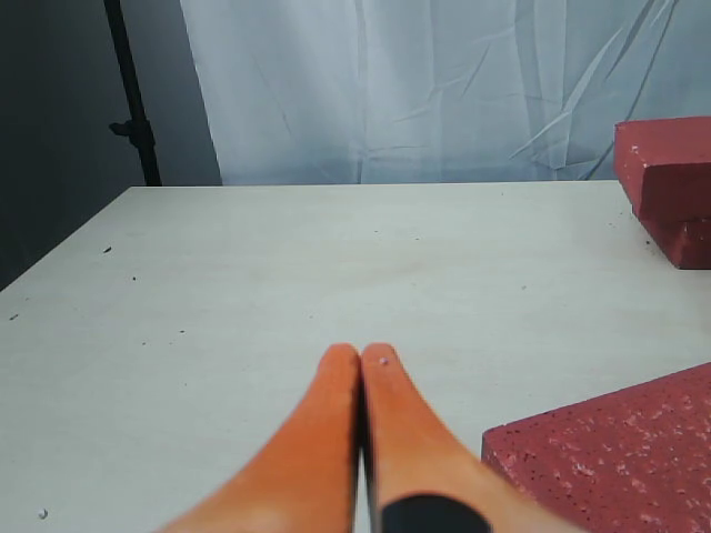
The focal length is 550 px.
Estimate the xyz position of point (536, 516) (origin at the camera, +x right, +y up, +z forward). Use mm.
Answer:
(20, -30, 60)

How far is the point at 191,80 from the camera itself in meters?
0.743

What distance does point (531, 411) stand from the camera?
0.351 m

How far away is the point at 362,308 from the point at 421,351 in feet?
0.243

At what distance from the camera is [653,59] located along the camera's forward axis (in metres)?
0.626

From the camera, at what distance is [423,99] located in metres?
0.684

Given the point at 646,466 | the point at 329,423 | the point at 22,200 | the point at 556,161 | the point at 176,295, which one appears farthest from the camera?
the point at 22,200

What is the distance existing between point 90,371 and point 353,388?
0.387 m

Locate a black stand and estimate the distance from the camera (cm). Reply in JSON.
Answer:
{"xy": [134, 101], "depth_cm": 75.1}

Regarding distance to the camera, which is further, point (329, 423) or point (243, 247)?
point (243, 247)

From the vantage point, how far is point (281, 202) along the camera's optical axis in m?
0.675

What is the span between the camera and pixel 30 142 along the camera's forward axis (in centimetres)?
80.9

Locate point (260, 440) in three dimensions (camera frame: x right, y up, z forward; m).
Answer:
(-0.059, -0.125, 0.346)

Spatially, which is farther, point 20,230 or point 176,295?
point 20,230

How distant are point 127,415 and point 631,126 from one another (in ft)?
1.648

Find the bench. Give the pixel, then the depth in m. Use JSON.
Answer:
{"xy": [277, 267], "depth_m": 0.536}

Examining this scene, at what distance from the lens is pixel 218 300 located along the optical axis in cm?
49.1

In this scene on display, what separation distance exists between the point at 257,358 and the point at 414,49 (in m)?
0.426

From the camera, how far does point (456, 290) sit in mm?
477
